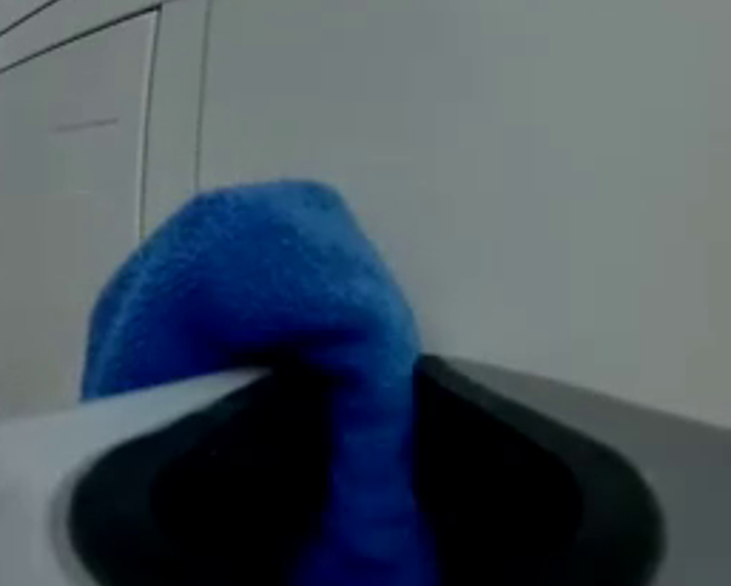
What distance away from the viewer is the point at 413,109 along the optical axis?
104 mm

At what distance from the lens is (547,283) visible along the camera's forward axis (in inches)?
3.96

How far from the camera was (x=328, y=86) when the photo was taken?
113mm

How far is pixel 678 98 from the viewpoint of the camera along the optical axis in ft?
0.25

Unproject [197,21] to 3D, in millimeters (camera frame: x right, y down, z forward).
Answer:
(-64, -96, 130)

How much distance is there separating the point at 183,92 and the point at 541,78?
0.12 metres

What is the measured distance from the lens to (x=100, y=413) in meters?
0.07

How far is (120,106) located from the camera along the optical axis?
0.16 m

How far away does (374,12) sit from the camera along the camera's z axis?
0.335ft

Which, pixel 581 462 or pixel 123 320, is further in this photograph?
pixel 123 320

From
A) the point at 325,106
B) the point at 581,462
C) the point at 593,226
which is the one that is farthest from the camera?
the point at 325,106

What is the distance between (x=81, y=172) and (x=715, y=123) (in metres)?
0.24

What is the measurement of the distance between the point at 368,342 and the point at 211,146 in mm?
87

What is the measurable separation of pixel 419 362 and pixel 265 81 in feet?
0.31

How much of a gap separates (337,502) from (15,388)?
0.869 feet

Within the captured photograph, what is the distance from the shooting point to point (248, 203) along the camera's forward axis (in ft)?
0.31

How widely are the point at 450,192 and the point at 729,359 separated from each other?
79mm

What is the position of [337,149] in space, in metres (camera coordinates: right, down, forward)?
(-0.008, -0.040, 0.116)

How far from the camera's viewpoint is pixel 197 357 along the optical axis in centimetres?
9.7

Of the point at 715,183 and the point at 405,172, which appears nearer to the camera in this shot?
the point at 715,183

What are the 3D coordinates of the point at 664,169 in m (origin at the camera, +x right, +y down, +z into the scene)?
(0.068, -0.024, 0.083)

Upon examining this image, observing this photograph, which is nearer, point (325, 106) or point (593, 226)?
point (593, 226)

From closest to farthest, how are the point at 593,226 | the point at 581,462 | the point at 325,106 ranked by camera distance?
1. the point at 581,462
2. the point at 593,226
3. the point at 325,106
